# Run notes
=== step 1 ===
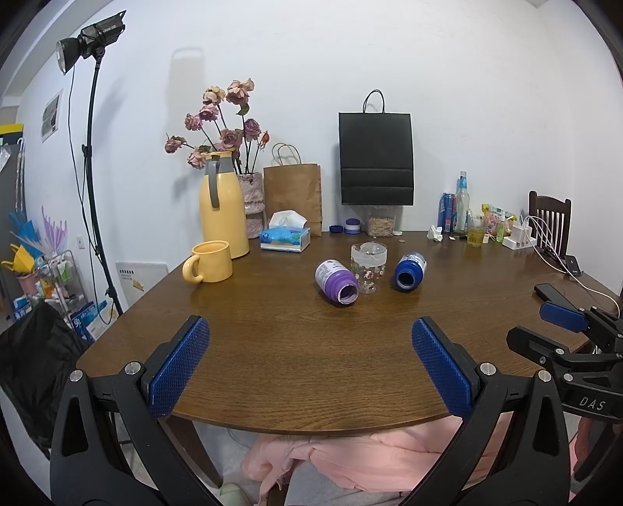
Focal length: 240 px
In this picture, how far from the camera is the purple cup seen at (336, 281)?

The purple cup seen at (336, 281) sits about 0.415 m away.

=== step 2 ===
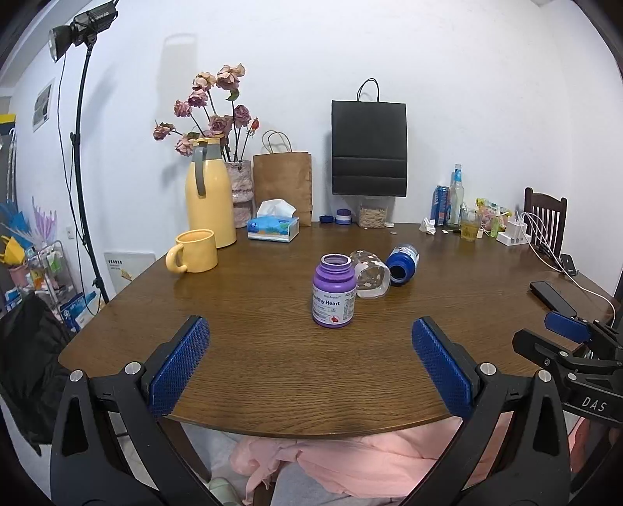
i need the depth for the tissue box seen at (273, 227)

0.675 m or so.

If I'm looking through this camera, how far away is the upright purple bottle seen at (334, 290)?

That's 0.316 m.

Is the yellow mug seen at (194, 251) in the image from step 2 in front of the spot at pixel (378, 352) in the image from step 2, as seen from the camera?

No.

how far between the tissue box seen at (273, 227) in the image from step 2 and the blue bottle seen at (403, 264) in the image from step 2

I'd say 0.381 m.

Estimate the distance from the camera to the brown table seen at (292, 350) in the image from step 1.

It's about 0.322 m away.

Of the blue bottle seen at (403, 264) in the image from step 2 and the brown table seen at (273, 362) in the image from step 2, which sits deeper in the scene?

That would be the blue bottle.

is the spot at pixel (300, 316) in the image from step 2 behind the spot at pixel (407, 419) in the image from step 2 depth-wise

Yes.

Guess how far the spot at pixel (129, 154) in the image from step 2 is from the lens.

I'd estimate 0.814 m.

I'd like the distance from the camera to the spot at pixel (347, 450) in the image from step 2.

That's 0.203 m.

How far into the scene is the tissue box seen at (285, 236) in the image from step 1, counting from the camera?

The tissue box seen at (285, 236) in the image from step 1 sits about 0.706 m away.

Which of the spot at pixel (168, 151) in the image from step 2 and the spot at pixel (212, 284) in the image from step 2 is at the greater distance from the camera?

Probably the spot at pixel (168, 151) in the image from step 2.

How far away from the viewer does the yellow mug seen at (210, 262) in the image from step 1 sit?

About 0.512 m from the camera.

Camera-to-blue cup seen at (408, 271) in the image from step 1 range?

About 0.447 m.

